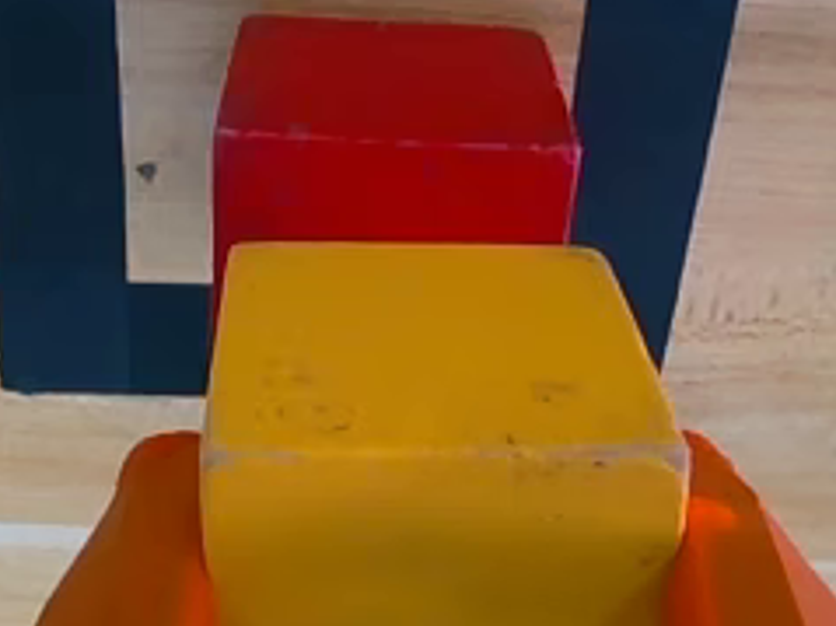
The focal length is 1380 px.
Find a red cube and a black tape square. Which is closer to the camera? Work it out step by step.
Red cube: pixel (393, 134), depth ≈ 14.9 cm
Black tape square: pixel (50, 61), depth ≈ 18.5 cm
Depths: 14.9 < 18.5
Answer: red cube
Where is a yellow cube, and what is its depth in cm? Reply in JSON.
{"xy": [449, 452], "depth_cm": 11.3}
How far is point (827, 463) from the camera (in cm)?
22.1
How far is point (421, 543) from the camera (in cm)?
11.7
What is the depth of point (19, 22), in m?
0.182
